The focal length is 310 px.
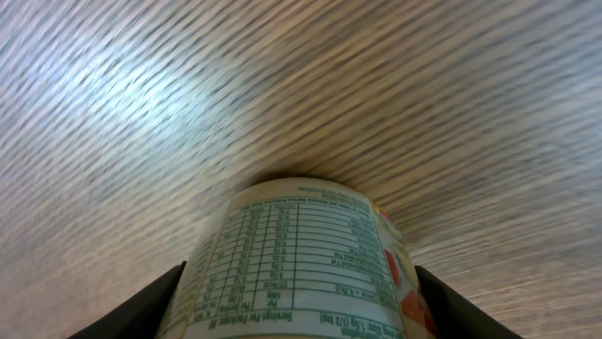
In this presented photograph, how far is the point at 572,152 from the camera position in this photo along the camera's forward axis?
0.081m

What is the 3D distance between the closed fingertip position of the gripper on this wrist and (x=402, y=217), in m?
0.039

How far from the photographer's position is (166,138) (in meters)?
0.091

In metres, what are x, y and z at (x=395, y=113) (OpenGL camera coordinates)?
(0.026, 0.014, -0.080)

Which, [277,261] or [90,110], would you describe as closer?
[277,261]

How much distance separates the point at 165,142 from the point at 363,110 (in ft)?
0.193

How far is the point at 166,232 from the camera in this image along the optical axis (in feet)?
0.365

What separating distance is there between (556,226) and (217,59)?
11.1 centimetres

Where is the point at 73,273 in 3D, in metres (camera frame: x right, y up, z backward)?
(-0.097, -0.045, -0.130)

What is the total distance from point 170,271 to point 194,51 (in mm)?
60

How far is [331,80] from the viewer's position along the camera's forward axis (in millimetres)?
77

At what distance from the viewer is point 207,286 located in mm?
63

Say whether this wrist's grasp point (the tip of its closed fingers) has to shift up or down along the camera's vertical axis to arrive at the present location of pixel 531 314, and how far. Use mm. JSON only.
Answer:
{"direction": "down", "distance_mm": 21}

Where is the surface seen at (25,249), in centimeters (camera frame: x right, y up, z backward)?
(-11.2, -3.3, -12.4)

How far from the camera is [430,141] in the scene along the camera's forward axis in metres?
0.083

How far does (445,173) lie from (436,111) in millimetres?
20

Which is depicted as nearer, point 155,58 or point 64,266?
point 155,58

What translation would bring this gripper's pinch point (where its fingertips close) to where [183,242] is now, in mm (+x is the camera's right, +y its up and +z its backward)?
(-42, 7, -18)

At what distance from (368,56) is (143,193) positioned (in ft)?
0.272

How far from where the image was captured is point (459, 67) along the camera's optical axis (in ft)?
0.238

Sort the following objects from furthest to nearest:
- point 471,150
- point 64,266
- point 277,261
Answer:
point 64,266 > point 471,150 > point 277,261

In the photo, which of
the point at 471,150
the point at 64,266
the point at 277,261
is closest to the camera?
the point at 277,261

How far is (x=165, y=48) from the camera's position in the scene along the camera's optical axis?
3.03 inches

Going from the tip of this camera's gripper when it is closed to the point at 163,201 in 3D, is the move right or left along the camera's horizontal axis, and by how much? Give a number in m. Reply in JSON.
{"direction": "left", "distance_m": 0.046}

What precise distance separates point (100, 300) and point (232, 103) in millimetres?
121

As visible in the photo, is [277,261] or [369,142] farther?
[369,142]

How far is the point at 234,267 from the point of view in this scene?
0.064 m
